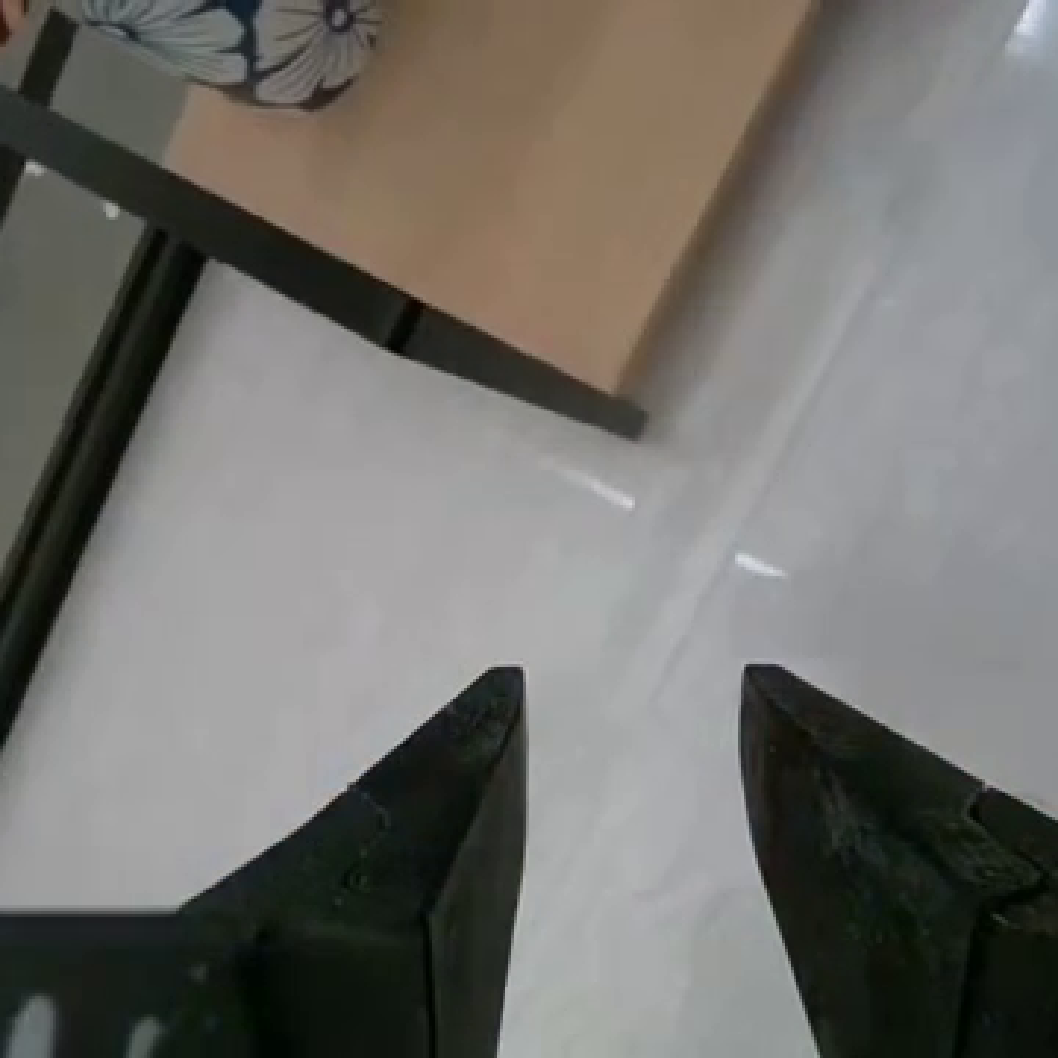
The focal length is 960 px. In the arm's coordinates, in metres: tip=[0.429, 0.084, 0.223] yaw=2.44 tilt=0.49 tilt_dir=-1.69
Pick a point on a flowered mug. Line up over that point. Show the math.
Flowered mug: at (274, 48)
Going straight down, the gripper lands at: (777, 625)
Offset right in the image ≈ -0.137 m
Offset up in the image ≈ 0.173 m
Image right, in the arm's axes = (cos(yaw), sin(yaw)) = (cos(2.44), sin(2.44)) = (-0.764, 0.645)
Image up, in the arm's axes = (-sin(yaw), cos(yaw)) = (-0.645, -0.764)
Move = offset right × image right + offset up × image up = -0.137 × (-0.764, 0.645) + 0.173 × (-0.645, -0.764) = (-0.007, -0.221) m
New position = tip + move = (0.429, 0.084) + (-0.007, -0.221) = (0.422, -0.137) m
Distance to move = √((-0.007)² + (-0.221)²) = 0.221 m
Lined up already (within 0.02 m)? 0.221 ≥ 0.02, so no
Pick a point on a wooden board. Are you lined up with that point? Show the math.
Wooden board: at (509, 171)
Going straight down, the gripper lands at: (777, 625)
Offset right in the image ≈ -0.079 m
Offset up in the image ≈ 0.146 m
Image right, in the arm's axes = (cos(yaw), sin(yaw)) = (cos(2.44), sin(2.44)) = (-0.764, 0.645)
Image up, in the arm's axes = (-sin(yaw), cos(yaw)) = (-0.645, -0.764)
Move = offset right × image right + offset up × image up = -0.079 × (-0.764, 0.645) + 0.146 × (-0.645, -0.764) = (-0.034, -0.162) m
New position = tip + move = (0.429, 0.084) + (-0.034, -0.162) = (0.395, -0.078) m
Distance to move = √((-0.034)² + (-0.162)²) = 0.166 m
Lined up (within 0.02 m)? 0.166 ≥ 0.02, so no
